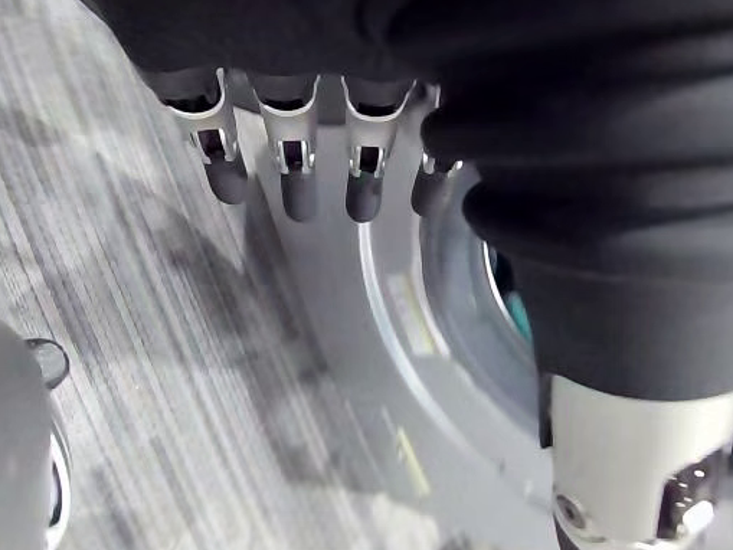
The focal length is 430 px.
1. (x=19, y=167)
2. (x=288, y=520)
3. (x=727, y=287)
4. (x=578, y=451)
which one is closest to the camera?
(x=727, y=287)

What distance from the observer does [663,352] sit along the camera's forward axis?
80 millimetres

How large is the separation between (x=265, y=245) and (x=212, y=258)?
0.084 meters

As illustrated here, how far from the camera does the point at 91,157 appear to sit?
0.580m

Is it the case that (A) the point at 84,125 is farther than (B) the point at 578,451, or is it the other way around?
(A) the point at 84,125

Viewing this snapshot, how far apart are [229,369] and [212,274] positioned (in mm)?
141

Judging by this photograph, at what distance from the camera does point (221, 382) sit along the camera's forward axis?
637 mm

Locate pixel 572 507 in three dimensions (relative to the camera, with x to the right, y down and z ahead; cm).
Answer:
(6.0, 6.7, 12.4)

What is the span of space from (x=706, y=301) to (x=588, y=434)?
0.158 feet

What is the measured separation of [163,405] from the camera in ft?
1.953

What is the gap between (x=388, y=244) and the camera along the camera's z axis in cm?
48.6

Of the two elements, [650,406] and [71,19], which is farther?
[71,19]

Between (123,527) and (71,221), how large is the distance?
15.31 inches

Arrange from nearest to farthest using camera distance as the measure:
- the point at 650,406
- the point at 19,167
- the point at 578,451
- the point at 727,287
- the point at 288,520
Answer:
the point at 727,287 → the point at 650,406 → the point at 578,451 → the point at 19,167 → the point at 288,520

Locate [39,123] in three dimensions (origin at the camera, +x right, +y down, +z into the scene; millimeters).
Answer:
(-403, -187, 556)

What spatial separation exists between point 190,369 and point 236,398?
0.260 feet

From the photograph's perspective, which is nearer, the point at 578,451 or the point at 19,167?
the point at 578,451

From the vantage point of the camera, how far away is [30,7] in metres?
0.567

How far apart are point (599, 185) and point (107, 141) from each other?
674 mm

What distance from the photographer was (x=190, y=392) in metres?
0.615

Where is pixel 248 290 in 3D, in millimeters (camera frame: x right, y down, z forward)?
(-180, 23, 672)

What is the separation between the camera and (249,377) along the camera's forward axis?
2.165 feet

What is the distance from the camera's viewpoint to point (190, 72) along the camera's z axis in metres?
0.101
